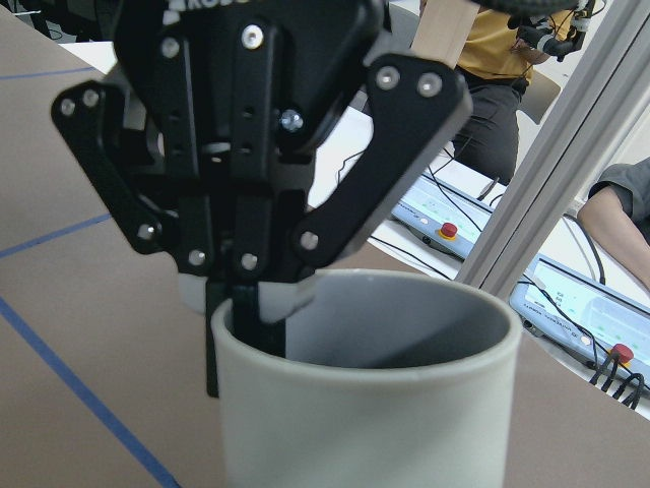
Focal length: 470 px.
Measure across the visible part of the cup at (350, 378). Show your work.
Physical size ≈ 8.1 cm
Edge pixels: (218, 378), (514, 378)
Size in pixels = 514 - 218 = 296 px
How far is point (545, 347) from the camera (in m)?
0.75
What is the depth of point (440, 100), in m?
0.11
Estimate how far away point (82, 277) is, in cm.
48.5
